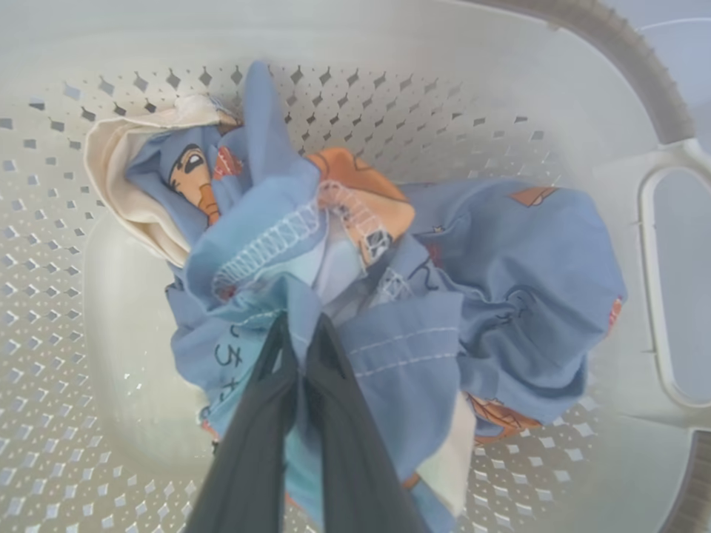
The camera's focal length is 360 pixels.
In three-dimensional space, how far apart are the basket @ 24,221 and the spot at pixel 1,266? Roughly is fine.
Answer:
around 2 cm
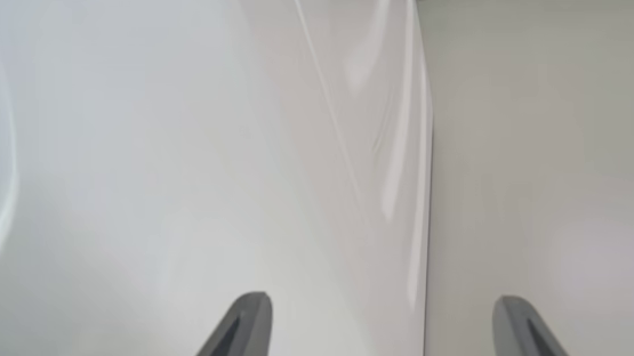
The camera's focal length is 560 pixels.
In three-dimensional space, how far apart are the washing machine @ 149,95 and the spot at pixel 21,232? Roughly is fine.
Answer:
around 11 cm
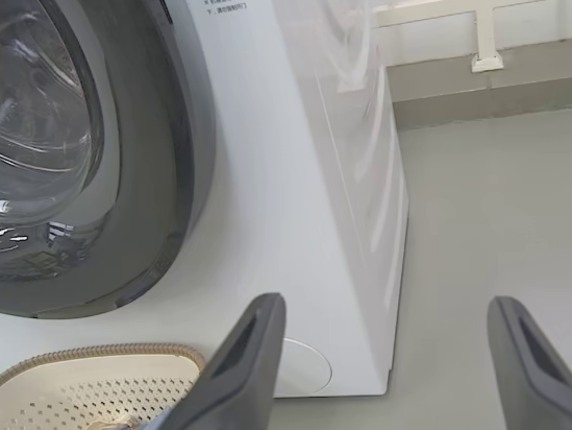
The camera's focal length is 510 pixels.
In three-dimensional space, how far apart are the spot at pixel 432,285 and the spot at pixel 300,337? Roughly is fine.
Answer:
around 27 cm
